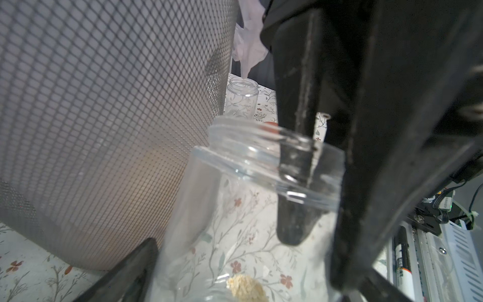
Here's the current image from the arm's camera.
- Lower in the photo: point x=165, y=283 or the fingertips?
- point x=165, y=283
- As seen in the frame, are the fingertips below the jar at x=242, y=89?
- yes
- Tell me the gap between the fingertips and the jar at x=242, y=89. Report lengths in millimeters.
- 397 millimeters
